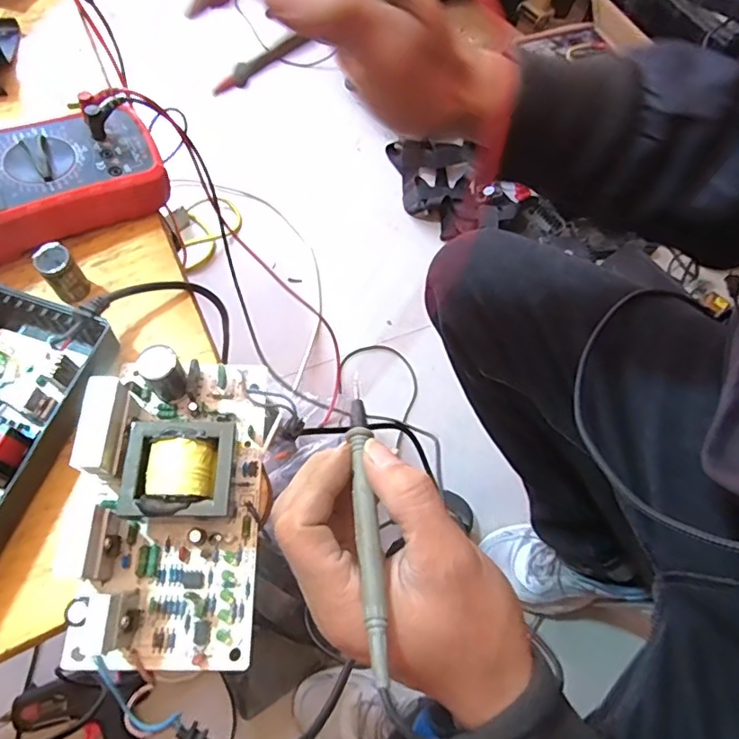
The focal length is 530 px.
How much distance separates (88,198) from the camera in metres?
0.329

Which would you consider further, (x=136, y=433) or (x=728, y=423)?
(x=728, y=423)

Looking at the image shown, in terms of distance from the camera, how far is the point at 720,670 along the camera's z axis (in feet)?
1.205

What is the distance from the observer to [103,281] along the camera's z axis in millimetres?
345

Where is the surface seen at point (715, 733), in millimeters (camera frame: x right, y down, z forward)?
(202, 212, 355)

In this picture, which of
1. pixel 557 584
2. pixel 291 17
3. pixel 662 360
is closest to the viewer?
pixel 291 17

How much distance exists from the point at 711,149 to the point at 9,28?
566 mm

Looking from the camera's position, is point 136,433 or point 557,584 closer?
point 136,433

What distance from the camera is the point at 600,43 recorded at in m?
1.021

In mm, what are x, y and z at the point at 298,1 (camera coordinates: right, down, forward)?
(-28, -146, 193)

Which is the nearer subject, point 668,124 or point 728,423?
point 668,124

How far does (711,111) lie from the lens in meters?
0.262

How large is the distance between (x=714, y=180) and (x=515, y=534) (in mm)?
615

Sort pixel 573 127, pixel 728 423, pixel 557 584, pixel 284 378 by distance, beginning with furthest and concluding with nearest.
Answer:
1. pixel 284 378
2. pixel 557 584
3. pixel 728 423
4. pixel 573 127

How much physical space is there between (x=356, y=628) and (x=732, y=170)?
28.7 cm

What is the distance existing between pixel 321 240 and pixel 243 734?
79.2 centimetres

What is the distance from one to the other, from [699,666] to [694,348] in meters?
0.222

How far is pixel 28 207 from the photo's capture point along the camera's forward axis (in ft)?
1.023

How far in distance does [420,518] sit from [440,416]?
0.670m

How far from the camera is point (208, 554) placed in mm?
284

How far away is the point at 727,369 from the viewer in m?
0.427

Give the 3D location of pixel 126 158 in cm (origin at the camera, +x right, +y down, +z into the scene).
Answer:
(-17.1, -14.8, 34.4)

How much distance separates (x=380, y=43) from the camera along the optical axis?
203mm
